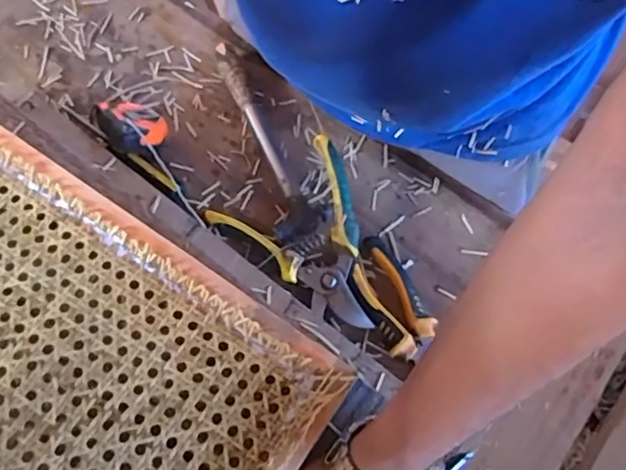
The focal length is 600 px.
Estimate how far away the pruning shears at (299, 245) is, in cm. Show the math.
Opposite edges: (205, 210), (374, 327)
Actual size parallel to the image plane ≈ 19.0 cm
Size in the image = √((374 - 205)² + (327 - 210)²) = 206 px
Distance from the camera = focal length × actual size / size in the image = 600 × 19.0 / 206 = 55.3 cm
